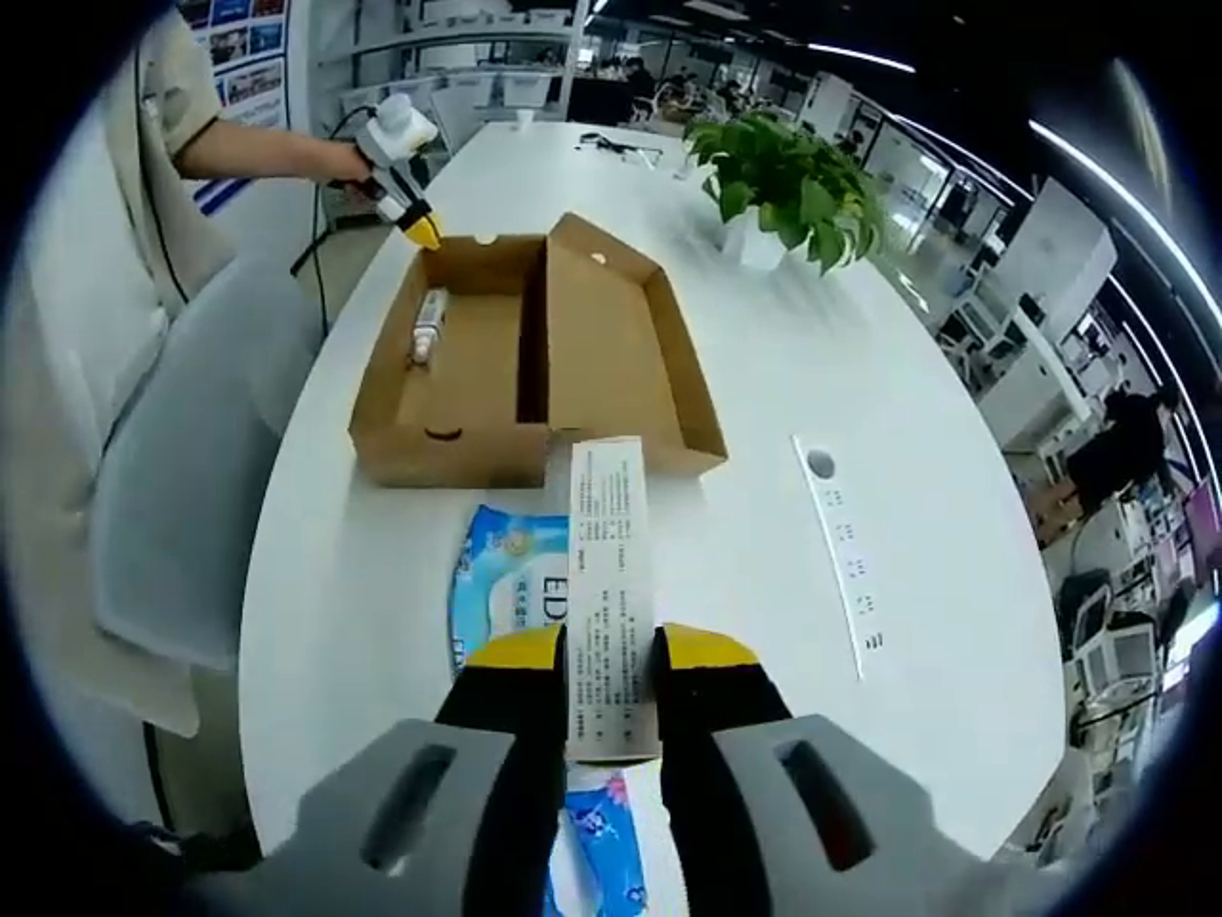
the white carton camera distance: 3.8 inches
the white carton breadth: 1.0 inches
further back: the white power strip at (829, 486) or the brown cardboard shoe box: The white power strip
